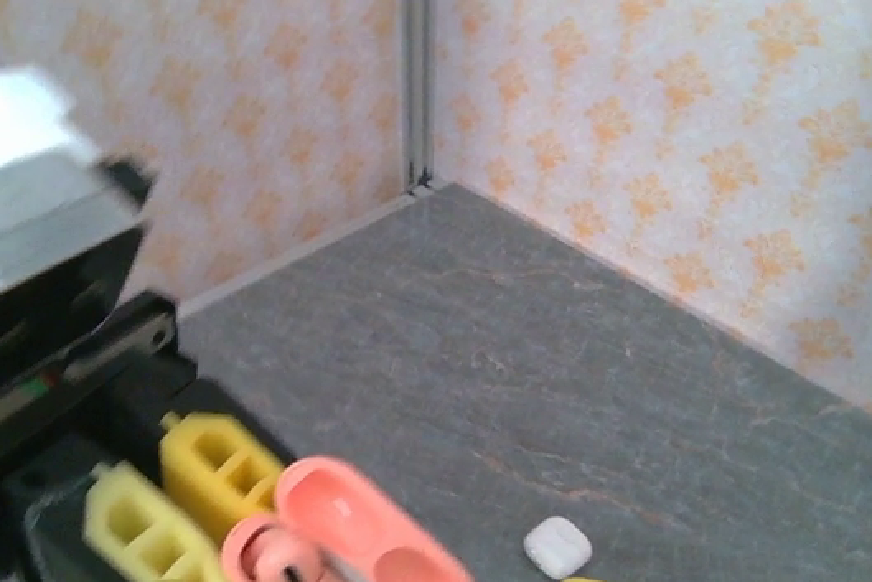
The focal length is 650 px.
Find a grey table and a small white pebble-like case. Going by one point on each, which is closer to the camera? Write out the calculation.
Grey table: pixel (633, 406), depth ≈ 62.6 cm
Small white pebble-like case: pixel (557, 546), depth ≈ 50.7 cm
Compare the depths: 50.7 < 62.6
Closer to the camera: small white pebble-like case
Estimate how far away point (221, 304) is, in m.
0.766
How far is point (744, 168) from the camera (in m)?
0.607
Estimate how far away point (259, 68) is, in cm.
74.0
